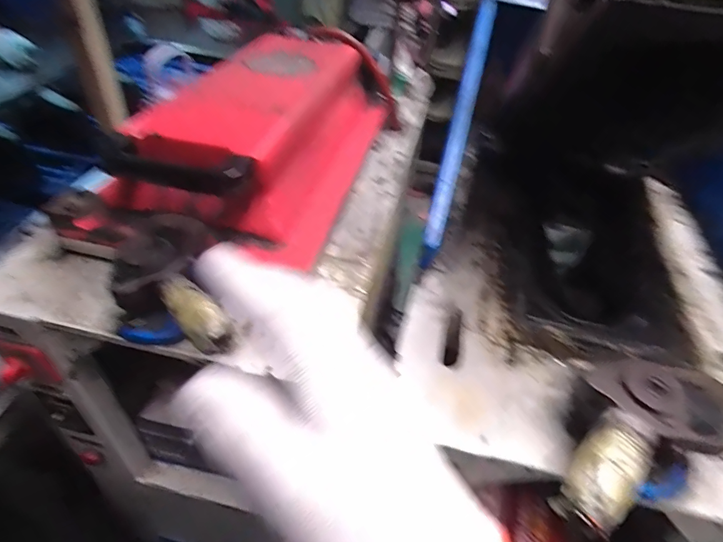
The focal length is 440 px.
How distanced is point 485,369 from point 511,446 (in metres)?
0.078

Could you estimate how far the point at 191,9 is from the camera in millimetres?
1526

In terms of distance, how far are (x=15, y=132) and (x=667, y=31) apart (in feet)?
4.270

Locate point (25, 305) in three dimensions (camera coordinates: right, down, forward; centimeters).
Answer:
(-33.9, 3.5, 44.2)

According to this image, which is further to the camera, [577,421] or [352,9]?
[352,9]

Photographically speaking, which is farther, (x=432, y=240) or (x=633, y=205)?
(x=633, y=205)

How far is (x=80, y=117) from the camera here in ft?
3.372

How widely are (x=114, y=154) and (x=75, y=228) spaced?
94 millimetres

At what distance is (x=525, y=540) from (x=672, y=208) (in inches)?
21.40

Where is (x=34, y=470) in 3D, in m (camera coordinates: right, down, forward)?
(-0.725, 0.442, 0.971)

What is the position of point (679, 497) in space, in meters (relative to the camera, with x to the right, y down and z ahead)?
(0.252, 0.180, 0.348)

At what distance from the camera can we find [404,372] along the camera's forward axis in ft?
1.370

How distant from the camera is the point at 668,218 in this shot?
2.153ft

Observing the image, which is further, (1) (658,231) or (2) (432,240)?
(1) (658,231)

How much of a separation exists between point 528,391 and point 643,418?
0.099 meters

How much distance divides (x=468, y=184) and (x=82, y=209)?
522 mm

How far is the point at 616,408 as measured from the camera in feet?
1.067

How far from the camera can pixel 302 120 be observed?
1.801 ft

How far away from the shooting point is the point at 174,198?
1.452 ft

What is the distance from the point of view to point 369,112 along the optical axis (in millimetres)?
770

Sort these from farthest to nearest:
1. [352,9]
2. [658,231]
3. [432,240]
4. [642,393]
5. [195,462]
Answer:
[352,9] > [195,462] > [658,231] > [432,240] > [642,393]

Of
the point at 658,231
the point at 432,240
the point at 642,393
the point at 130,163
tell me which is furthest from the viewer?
the point at 658,231

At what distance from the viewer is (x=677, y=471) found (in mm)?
349
